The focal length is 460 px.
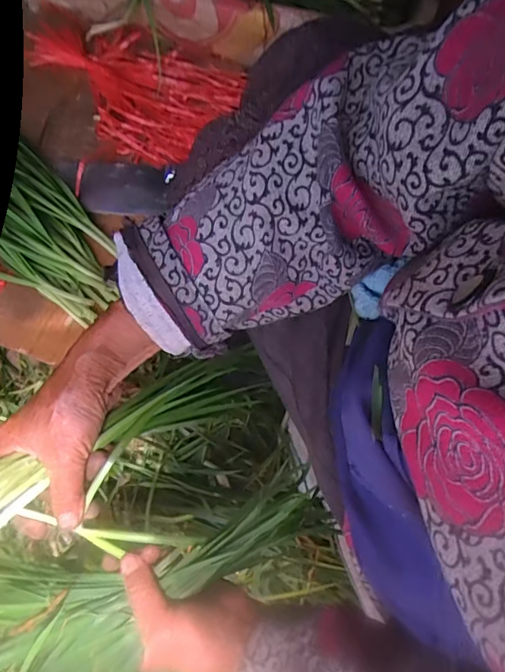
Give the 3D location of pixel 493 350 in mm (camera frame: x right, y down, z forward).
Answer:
(108, 7, 208)

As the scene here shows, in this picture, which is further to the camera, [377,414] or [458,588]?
[377,414]

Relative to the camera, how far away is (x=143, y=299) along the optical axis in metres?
0.329

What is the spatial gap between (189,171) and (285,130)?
146 mm

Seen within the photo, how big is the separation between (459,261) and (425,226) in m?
0.046

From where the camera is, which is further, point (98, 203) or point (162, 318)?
point (98, 203)

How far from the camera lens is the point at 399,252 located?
11.58 inches

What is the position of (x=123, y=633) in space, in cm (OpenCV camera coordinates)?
(-9.7, 22.3, 34.6)

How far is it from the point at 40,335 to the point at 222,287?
34.1cm

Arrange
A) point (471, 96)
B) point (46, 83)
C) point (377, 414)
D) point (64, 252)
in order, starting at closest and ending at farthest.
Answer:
point (471, 96), point (377, 414), point (64, 252), point (46, 83)

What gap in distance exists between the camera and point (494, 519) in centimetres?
19.0

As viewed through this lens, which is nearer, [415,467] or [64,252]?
[415,467]

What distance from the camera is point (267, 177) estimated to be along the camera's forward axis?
1.001 ft

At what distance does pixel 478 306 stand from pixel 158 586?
0.307m

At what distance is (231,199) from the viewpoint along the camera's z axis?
0.320m

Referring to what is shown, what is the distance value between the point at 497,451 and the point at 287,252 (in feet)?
0.626

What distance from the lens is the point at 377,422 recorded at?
0.300 m

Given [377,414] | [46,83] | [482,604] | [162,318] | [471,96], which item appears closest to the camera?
[482,604]

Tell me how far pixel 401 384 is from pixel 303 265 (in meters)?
0.128

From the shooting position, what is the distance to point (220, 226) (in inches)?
12.59

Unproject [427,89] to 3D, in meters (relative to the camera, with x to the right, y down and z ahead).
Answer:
(0.091, -0.128, 0.240)

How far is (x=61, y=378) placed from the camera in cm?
33.5

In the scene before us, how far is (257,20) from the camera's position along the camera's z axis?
0.645 metres
